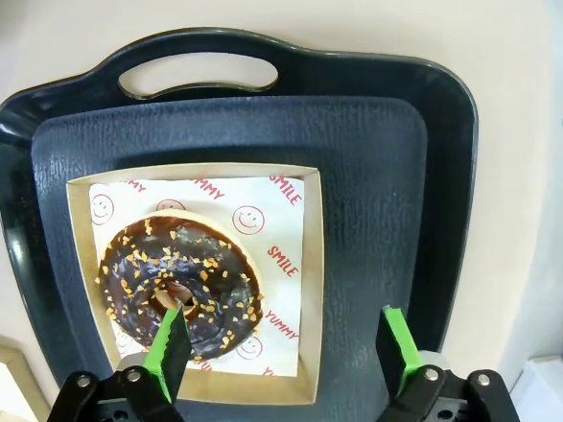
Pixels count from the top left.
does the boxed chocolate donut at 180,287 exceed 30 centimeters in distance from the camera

No

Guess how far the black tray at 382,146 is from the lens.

~18.4 centimeters

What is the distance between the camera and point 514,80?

~17.1 centimeters

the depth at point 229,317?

~17.2 centimeters

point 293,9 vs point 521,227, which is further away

Point 521,227

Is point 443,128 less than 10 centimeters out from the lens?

No

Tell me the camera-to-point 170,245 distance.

~16.2 centimeters

